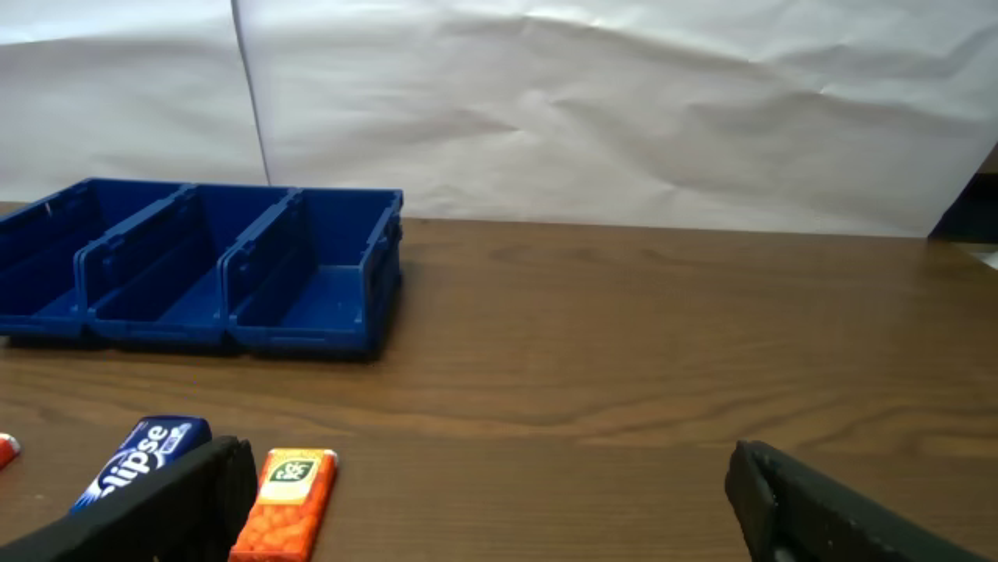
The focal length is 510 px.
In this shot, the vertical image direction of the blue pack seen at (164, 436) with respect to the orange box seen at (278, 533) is up.
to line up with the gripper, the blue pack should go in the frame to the right.
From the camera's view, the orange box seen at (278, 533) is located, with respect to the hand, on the left.
